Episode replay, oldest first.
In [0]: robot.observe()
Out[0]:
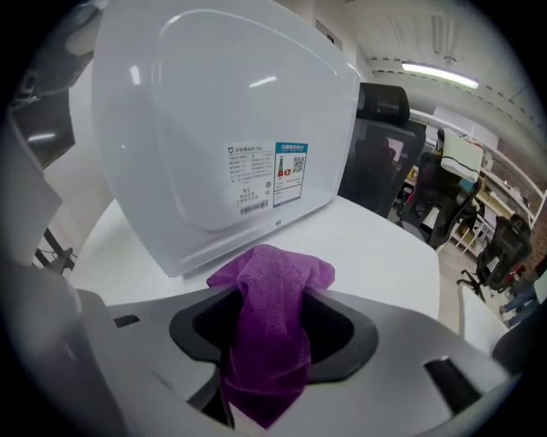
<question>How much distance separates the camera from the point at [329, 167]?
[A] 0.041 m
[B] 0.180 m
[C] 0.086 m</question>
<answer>[B]</answer>
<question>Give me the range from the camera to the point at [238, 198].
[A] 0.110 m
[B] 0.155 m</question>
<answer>[A]</answer>
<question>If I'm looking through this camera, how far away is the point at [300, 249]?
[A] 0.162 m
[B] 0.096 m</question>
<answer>[A]</answer>
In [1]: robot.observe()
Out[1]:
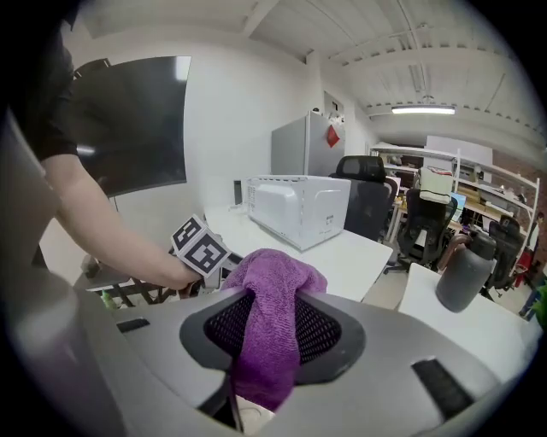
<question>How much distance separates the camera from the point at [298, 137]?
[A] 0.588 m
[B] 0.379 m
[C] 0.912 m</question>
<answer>[C]</answer>
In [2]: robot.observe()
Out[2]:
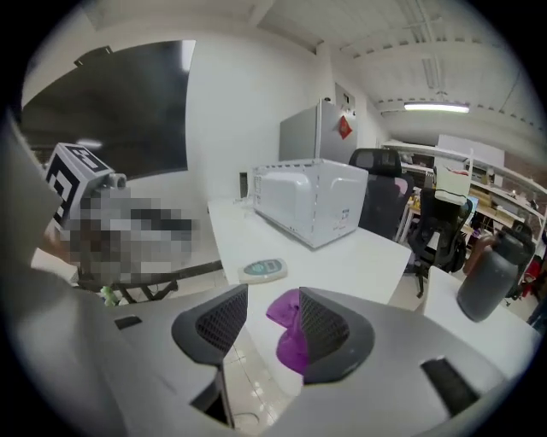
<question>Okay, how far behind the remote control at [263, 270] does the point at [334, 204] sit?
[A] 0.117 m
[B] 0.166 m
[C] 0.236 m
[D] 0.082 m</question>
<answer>[D]</answer>
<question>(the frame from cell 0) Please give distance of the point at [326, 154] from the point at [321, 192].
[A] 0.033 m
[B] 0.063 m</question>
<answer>[B]</answer>
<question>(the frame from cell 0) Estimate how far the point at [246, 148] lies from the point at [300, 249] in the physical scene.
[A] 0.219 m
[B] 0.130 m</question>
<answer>[B]</answer>
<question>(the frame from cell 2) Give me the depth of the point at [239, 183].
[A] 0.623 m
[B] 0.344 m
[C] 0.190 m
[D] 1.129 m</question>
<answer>[D]</answer>
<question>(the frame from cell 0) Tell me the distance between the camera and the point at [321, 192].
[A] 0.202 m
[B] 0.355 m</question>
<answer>[A]</answer>
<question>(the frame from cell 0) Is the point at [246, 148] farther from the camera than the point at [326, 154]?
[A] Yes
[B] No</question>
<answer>[B]</answer>
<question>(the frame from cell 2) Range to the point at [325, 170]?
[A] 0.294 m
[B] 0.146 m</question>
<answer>[A]</answer>
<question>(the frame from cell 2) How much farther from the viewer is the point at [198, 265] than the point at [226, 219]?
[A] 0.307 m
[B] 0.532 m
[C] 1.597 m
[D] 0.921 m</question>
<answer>[B]</answer>
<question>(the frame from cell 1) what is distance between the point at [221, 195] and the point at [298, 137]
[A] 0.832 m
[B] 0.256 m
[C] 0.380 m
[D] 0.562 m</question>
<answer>[A]</answer>
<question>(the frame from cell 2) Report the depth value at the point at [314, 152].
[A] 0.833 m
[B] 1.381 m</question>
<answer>[A]</answer>
